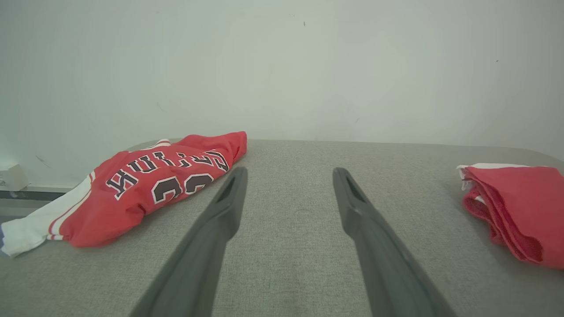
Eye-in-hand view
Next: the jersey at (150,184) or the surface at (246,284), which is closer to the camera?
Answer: surface at (246,284)
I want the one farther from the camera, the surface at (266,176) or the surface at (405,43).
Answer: surface at (405,43)
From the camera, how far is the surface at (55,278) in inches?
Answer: 7.6
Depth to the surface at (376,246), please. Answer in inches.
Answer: 2.6
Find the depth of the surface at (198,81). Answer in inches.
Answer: 23.3
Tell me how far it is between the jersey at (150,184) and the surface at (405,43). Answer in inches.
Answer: 25.9
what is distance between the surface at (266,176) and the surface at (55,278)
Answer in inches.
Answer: 10.0
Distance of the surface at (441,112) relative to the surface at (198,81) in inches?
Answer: 28.5
